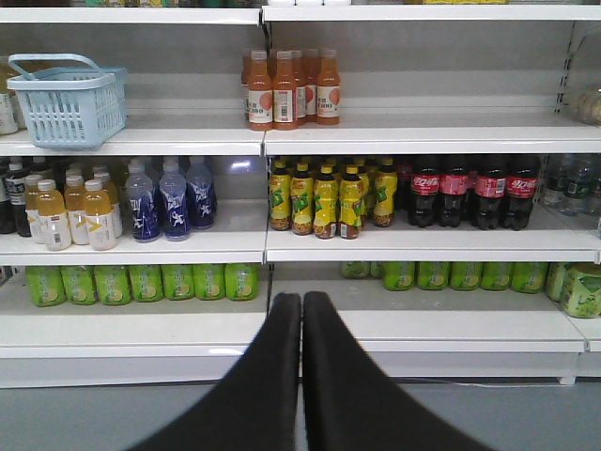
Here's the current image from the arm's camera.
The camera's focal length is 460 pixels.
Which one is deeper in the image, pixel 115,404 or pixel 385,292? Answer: Pixel 385,292
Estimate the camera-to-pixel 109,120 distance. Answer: Around 1.12m
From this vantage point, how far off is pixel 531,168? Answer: Around 1.29m
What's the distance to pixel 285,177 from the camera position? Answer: Around 1.29m
